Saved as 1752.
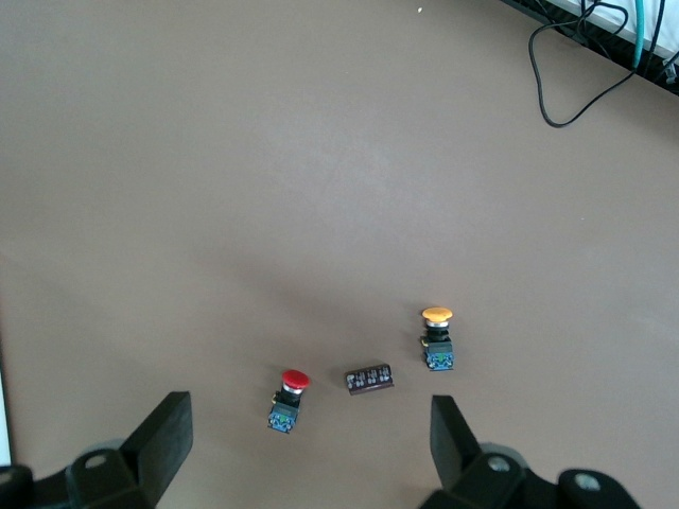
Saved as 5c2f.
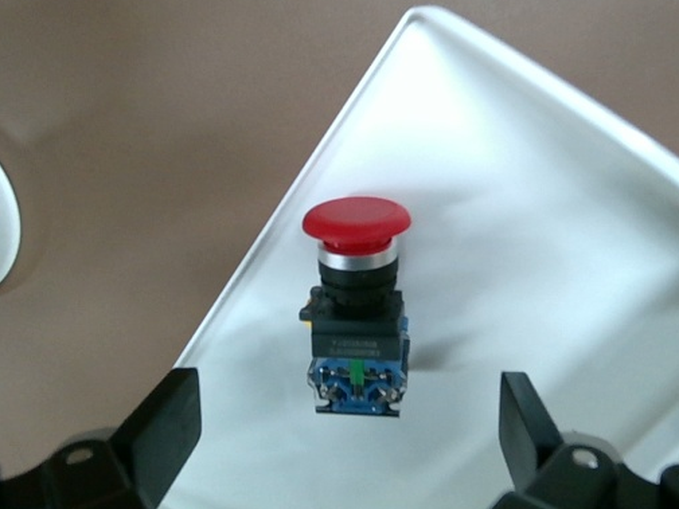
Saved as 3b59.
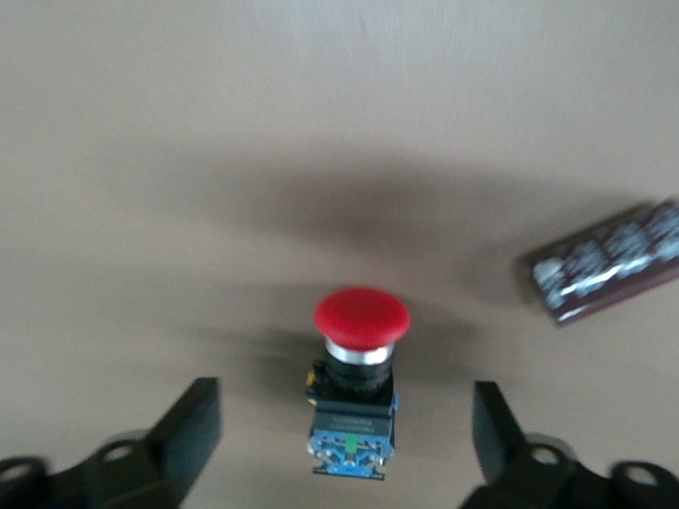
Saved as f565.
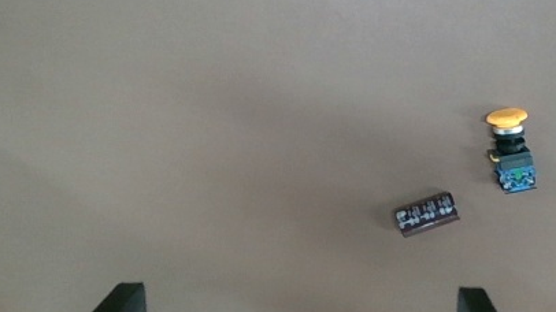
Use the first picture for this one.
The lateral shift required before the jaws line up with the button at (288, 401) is 2.3 inches left.
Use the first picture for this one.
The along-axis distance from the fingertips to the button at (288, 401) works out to 14.6 inches.
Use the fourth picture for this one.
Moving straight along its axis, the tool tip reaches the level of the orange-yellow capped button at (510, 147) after 13.9 inches.
